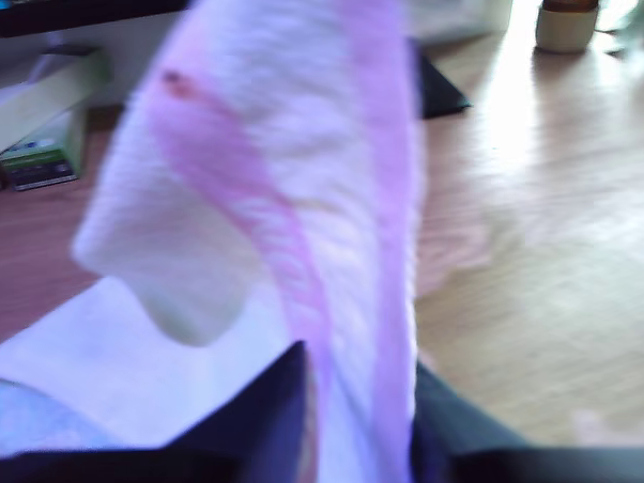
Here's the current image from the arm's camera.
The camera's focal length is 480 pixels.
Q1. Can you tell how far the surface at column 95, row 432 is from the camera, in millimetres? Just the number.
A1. 225

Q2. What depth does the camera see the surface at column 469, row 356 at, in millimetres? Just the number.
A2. 243

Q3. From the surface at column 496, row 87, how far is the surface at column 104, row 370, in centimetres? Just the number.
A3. 42.1

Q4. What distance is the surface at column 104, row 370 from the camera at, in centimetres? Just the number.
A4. 24.8

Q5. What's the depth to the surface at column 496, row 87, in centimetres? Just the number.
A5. 47.5

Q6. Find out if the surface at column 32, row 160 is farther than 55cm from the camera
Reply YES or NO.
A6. NO

